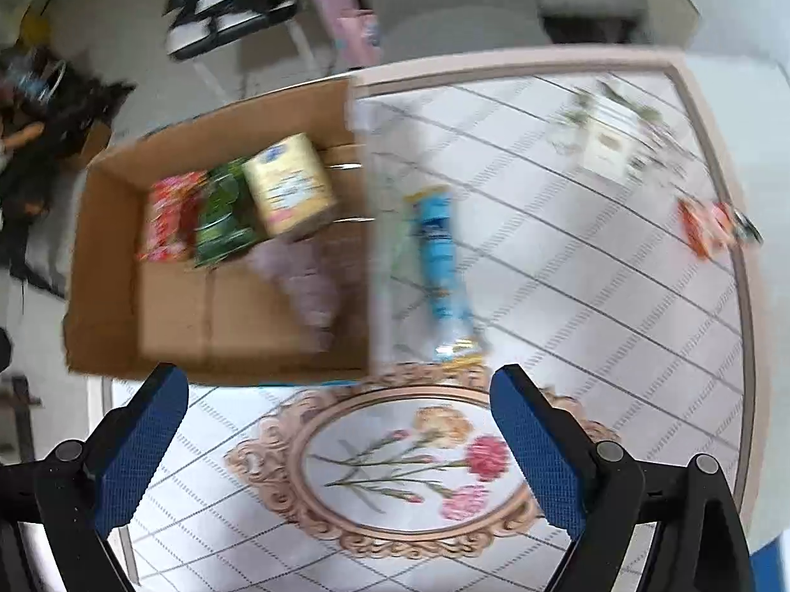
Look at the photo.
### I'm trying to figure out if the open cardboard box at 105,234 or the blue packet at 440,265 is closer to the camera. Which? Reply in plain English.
Of the open cardboard box at 105,234 and the blue packet at 440,265, the lower depth value goes to the blue packet.

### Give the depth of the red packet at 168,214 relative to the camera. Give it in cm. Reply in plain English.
From where the picture was taken, the red packet at 168,214 is about 43.1cm away.

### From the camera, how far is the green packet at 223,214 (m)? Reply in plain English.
From the viewpoint of this photo, the green packet at 223,214 is 0.387m away.

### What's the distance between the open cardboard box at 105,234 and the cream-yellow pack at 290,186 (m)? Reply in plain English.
The open cardboard box at 105,234 and the cream-yellow pack at 290,186 sit about 0.246m from each other.

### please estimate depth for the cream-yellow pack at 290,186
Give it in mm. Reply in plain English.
Seen from the camera, the cream-yellow pack at 290,186 lies at a depth of 372mm.

